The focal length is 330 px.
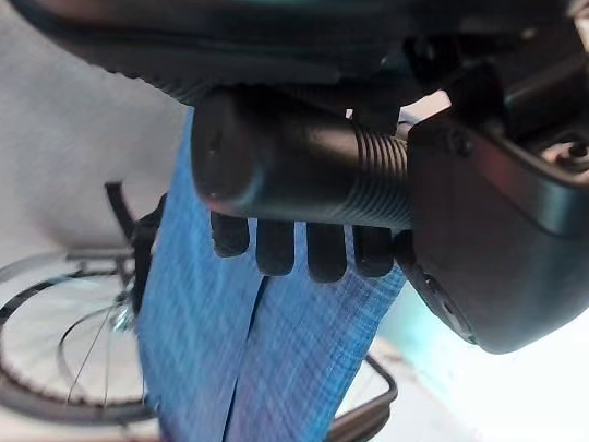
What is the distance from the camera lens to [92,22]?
0.153ft

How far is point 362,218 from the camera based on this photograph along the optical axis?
0.076 metres

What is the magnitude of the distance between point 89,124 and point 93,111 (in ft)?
0.097

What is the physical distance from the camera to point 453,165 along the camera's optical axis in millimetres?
61

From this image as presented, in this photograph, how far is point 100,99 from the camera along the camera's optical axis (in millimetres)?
739

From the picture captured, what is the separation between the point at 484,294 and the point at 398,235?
4.4cm

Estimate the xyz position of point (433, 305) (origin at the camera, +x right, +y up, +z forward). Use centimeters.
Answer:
(3.8, -2.3, 8.9)

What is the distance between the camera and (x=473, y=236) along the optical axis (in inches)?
2.45

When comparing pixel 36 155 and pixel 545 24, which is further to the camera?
pixel 36 155

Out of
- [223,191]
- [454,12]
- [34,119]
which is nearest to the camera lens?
[454,12]

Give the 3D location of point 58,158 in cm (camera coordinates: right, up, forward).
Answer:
(-51.6, 13.7, 74.9)

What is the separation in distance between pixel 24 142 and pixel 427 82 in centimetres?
87.9

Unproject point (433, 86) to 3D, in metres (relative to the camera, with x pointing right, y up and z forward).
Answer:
(0.026, 0.025, 0.062)

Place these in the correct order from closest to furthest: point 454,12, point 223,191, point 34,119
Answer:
1. point 454,12
2. point 223,191
3. point 34,119

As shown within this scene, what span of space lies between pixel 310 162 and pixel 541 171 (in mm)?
36

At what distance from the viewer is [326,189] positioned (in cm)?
6.5

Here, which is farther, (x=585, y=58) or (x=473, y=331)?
(x=473, y=331)

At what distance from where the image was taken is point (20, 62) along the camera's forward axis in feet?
2.123

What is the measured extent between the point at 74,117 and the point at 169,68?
0.835m

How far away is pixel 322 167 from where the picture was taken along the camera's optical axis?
0.063 meters

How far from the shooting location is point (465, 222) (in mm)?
63

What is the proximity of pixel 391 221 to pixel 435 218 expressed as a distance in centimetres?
1.2
